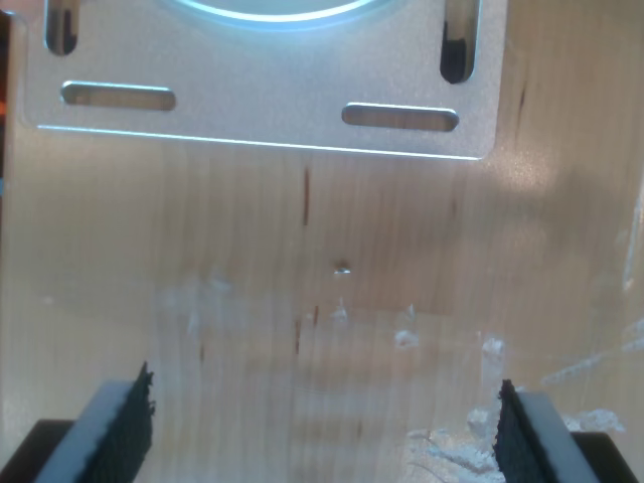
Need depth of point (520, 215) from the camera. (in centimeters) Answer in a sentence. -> The estimated depth of point (520, 215) from the camera is 17cm.
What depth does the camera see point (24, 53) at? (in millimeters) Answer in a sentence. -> The depth of point (24, 53) is 165mm.
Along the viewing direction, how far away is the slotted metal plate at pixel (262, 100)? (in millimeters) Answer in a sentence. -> The camera is separated from the slotted metal plate at pixel (262, 100) by 165mm.
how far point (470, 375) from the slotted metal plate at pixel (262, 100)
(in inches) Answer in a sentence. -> Between point (470, 375) and the slotted metal plate at pixel (262, 100), the distance is 4in.
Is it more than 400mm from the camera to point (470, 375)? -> No.
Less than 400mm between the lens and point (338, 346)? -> Yes.
